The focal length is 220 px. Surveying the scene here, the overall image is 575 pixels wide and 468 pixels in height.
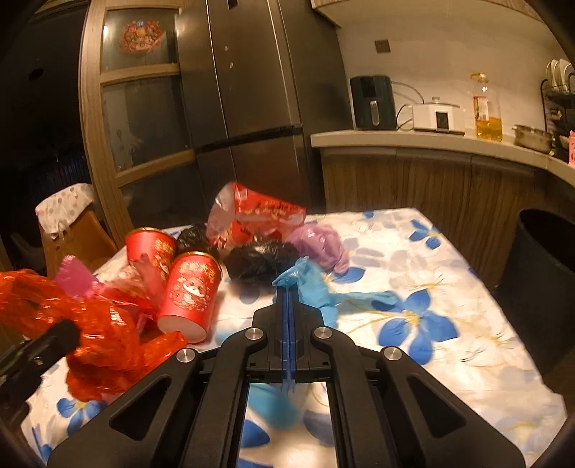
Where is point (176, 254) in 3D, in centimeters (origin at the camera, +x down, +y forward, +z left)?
(2.6, 28.3, 15.3)

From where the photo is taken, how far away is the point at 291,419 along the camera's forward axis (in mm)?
124

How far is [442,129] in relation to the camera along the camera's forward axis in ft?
2.278

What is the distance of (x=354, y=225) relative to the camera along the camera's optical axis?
1.394 feet

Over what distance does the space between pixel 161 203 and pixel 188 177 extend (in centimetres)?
23.4

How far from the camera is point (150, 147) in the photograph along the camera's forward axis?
3.348 ft

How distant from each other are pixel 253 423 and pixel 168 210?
4.238 feet

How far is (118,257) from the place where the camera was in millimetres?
418

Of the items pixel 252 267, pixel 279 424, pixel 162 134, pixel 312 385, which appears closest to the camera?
pixel 279 424

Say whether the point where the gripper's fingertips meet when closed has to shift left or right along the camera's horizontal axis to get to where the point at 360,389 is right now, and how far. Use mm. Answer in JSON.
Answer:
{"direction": "right", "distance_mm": 20}

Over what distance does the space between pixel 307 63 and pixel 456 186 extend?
2.572 feet

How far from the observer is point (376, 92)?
0.870 metres

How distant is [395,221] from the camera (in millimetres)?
417

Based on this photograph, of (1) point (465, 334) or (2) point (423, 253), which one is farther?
(2) point (423, 253)

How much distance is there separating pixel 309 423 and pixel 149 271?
206 millimetres

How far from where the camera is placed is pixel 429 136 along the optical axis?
58.5 centimetres

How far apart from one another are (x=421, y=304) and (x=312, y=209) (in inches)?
30.27

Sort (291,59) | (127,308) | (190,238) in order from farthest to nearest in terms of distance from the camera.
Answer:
(291,59)
(190,238)
(127,308)

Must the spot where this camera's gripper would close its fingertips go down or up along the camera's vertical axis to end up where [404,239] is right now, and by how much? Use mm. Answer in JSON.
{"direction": "up", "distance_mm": 31}

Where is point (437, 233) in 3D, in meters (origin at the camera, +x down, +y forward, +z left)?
(-0.005, 0.343, -0.281)

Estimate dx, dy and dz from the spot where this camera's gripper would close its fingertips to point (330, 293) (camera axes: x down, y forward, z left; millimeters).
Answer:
(17, 74, -41)

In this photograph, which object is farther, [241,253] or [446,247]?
[446,247]

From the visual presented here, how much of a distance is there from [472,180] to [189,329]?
877 mm

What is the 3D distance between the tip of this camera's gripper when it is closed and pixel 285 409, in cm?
9.6

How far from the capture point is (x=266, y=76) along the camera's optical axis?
696 mm

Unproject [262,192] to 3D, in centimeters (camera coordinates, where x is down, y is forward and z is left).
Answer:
(-19.3, 98.2, 10.4)
